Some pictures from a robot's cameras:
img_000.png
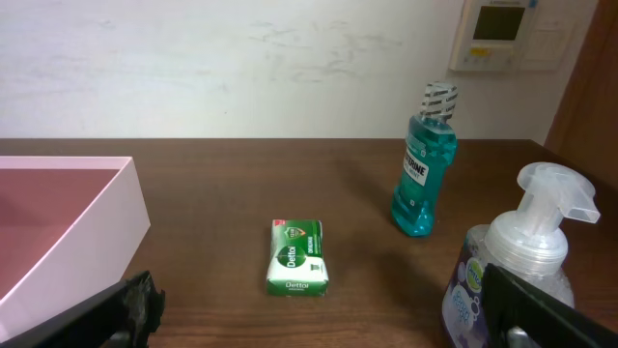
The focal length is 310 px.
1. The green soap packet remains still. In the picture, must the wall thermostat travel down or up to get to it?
Down
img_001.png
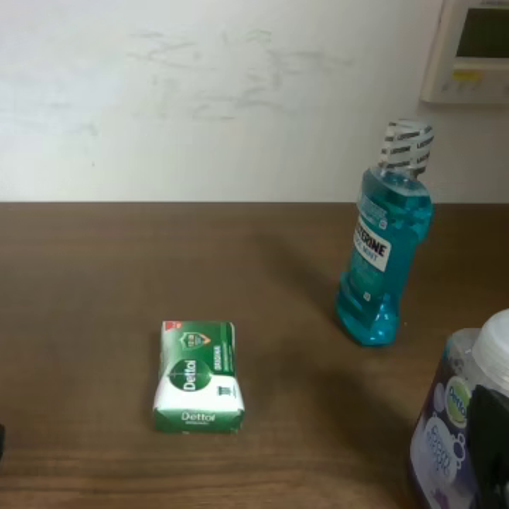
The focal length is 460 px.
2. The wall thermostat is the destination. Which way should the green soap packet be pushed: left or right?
Right
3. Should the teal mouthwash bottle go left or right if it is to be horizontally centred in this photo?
Left
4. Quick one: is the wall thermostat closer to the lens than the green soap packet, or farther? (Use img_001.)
Farther
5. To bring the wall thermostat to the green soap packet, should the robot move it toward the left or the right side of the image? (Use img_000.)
Left
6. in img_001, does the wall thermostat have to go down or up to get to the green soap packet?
Down
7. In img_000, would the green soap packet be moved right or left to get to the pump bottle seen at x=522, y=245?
Right
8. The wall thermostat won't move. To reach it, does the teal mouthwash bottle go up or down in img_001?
Up
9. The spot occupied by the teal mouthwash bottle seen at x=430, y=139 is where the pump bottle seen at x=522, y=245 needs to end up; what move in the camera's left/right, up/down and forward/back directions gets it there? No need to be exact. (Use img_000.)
0.00 m to the left, 0.08 m up, 0.14 m forward
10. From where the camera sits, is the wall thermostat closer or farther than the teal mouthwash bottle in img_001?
Farther
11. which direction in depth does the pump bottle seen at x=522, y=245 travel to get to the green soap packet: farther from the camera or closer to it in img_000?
Farther
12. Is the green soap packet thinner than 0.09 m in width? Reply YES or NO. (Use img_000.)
YES
